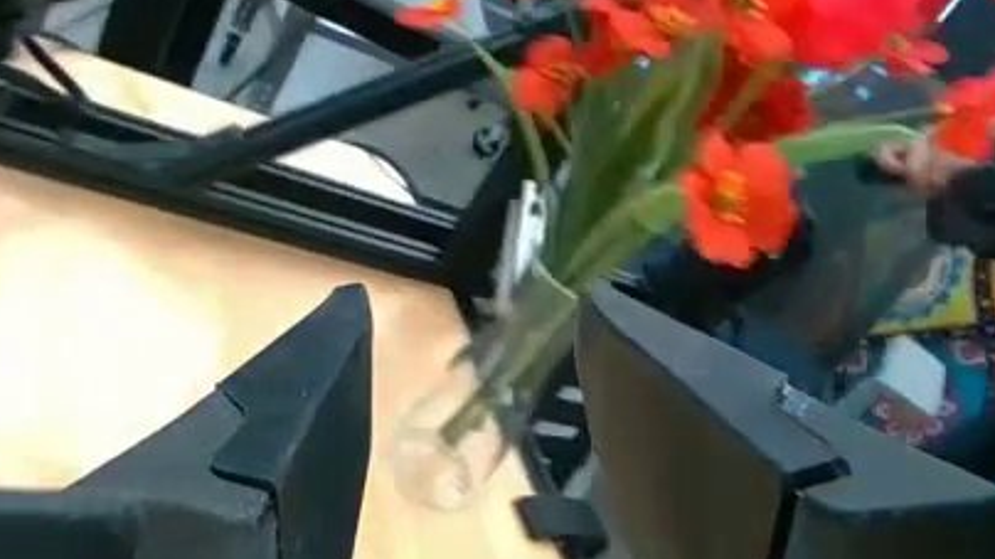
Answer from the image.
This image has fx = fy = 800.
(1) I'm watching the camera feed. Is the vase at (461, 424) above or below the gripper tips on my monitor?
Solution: below
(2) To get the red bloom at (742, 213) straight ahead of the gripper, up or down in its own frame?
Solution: down
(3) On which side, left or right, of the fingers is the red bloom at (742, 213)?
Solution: right
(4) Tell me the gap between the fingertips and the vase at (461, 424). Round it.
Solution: 0.32 m
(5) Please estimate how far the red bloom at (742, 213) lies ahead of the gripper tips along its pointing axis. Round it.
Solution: 0.10 m
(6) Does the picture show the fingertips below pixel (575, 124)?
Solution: yes
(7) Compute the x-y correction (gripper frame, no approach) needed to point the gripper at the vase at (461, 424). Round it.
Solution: right: 0.02 m, then down: 0.19 m
